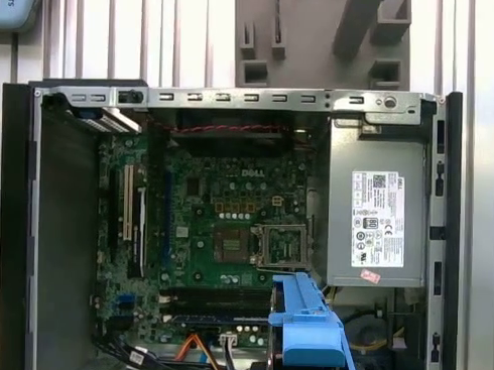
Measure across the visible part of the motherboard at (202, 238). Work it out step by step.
Physical size ≈ 24.6 cm
Edge pixels: (99, 234), (310, 243)
Size in the image = √((310 - 99)² + (243 - 234)²) = 211 px
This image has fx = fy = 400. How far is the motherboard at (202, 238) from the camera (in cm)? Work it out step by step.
Depth = focal length · physical size / size in the image = 400 · 24.6 / 211 = 46.6 cm
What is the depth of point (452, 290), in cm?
30.9
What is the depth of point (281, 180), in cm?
46.5
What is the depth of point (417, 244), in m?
0.323
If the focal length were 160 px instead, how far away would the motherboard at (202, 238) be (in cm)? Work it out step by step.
Depth = focal length · physical size / size in the image = 160 · 24.6 / 211 = 18.7 cm
